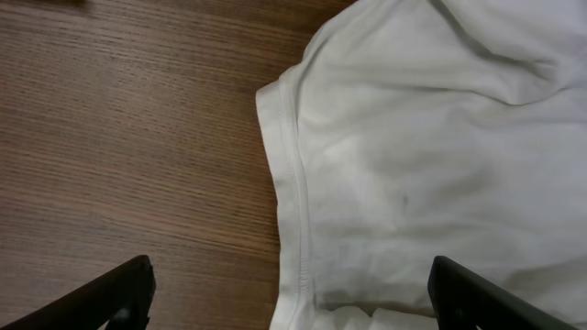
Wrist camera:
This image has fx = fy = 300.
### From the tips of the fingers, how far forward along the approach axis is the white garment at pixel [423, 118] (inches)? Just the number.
4.4

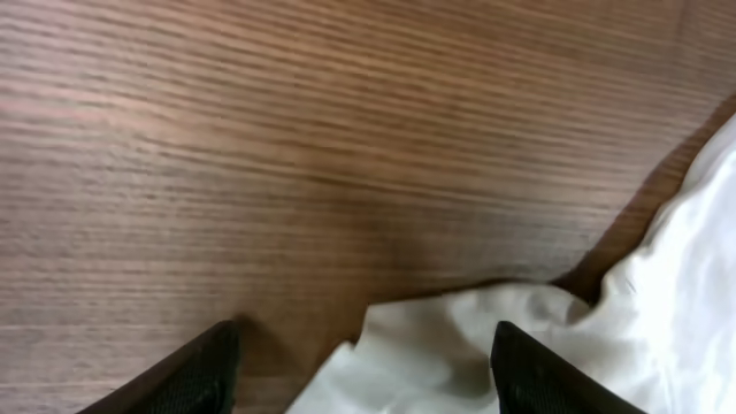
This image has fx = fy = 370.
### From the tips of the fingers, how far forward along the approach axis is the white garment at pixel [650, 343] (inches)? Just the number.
0.6

